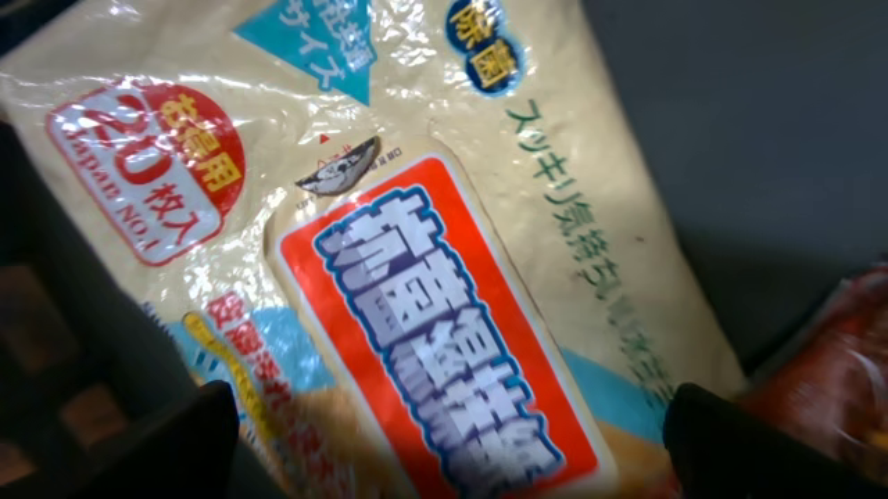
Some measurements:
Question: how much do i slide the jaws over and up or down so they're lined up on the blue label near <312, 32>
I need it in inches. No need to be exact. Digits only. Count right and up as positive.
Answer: (-1, +3)

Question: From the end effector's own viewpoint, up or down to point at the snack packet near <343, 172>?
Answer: up

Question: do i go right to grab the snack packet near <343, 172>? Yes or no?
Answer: No.

